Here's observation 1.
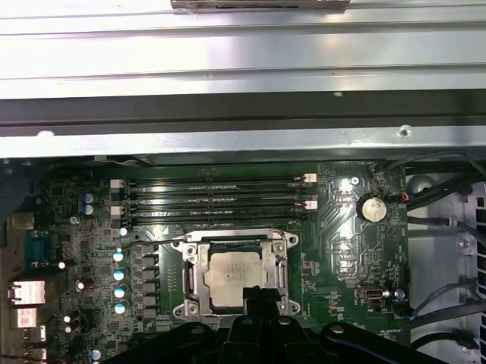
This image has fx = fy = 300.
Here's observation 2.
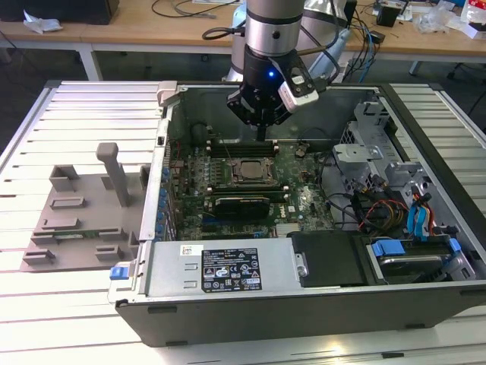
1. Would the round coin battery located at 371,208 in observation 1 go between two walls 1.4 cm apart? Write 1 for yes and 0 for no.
0
